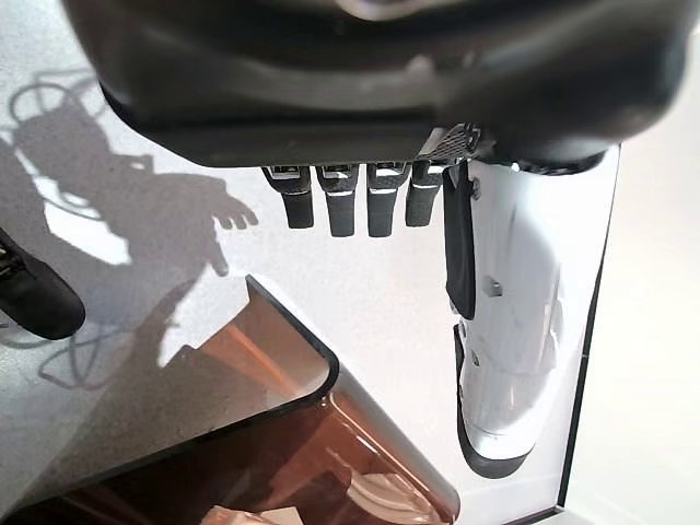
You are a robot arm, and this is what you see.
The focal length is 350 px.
Can you tell if pixel (x=150, y=163) is more than 20 cm away from the camera?
Yes
Which one is more distant from the lens: the brown translucent panel at (x=275, y=439) or pixel (x=345, y=247)? Tell me briefly.
My answer is pixel (x=345, y=247).
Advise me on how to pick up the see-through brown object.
Grip its rim gently but firmly.
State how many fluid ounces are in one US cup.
8 fluid ounces
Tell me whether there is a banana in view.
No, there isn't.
How far off is pixel (x=155, y=245) from the brown translucent panel at (x=275, y=439)? No need to be exact. Tell me briefly.
It's about 28 cm.
depth of pixel (x=383, y=335)
No need to be exact. Tell me briefly.
Maybe 66 cm.
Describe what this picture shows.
A black and white robot hand and arm reach over a pale surface, with a translucent brown container-like object below and the robot's shadow cast to the left.
